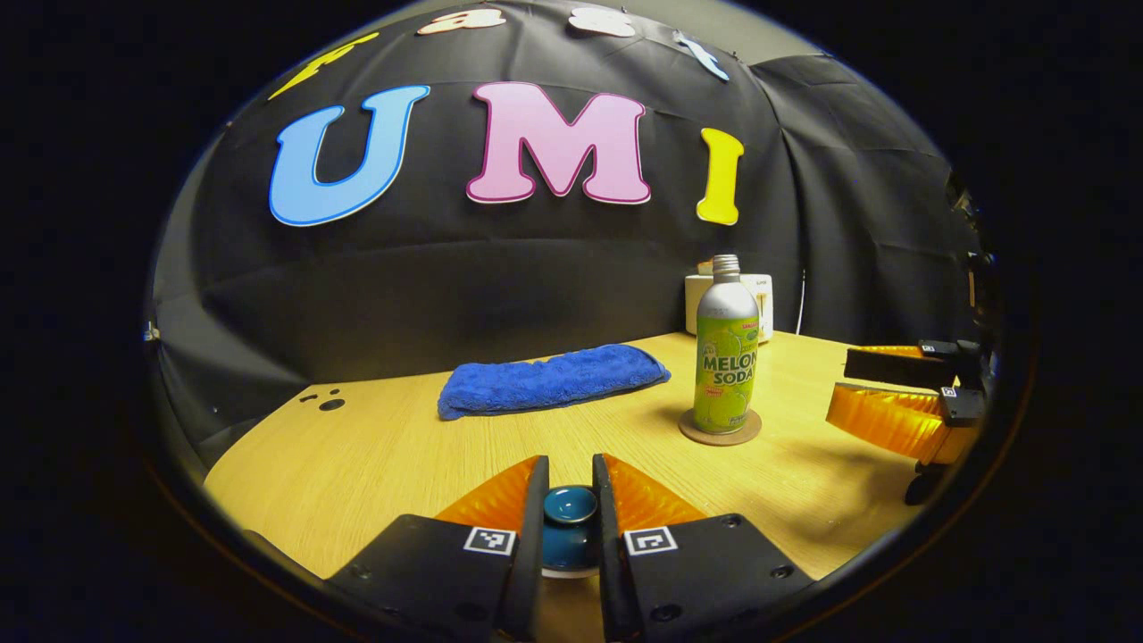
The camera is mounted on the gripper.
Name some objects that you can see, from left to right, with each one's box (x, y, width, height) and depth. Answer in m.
- blue towel: [438, 345, 233, 75], 0.424 m
- pink letter M: [466, 82, 184, 122], 0.382 m
- round brown coaster: [678, 408, 84, 38], 0.239 m
- white box: [684, 274, 89, 69], 0.476 m
- green melon soda bottle: [694, 255, 65, 179], 0.218 m
- yellow letter I: [697, 128, 48, 97], 0.583 m

